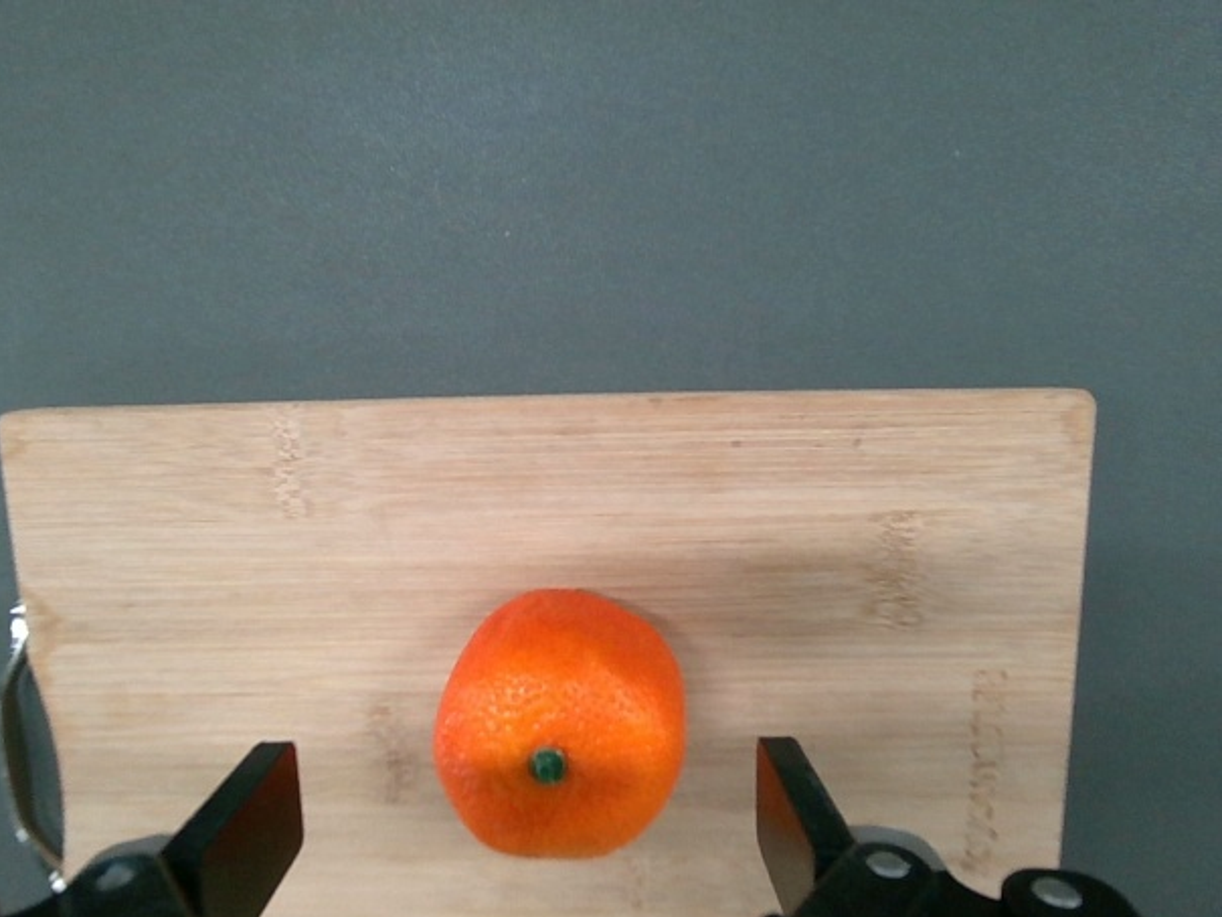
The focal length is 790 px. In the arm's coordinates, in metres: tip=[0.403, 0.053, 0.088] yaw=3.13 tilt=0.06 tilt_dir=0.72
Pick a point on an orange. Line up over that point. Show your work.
Orange: at (559, 717)
Where the gripper would land: (543, 737)
Gap right in the picture: about 0.004 m
Gap up in the picture: about 0.005 m
Picture right, in the arm's axes = (cos(yaw), sin(yaw)) = (cos(3.13), sin(3.13)) = (-1.000, 0.012)
Picture up, in the arm's axes = (-sin(yaw), cos(yaw)) = (-0.012, -1.000)
Move = gap right * picture right + gap up * picture up = 0.004 * (-1.000, 0.012) + 0.005 * (-0.012, -1.000) = (-0.004, -0.005) m
Goal = tip + move = (0.403, 0.053) + (-0.004, -0.005) = (0.399, 0.048) m
Distance to move = sqrt((-0.004)^2 + (-0.005)^2) = 0.006 m
Lined up to begin with (within 0.02 m)? 0.006 < 0.02, so yes
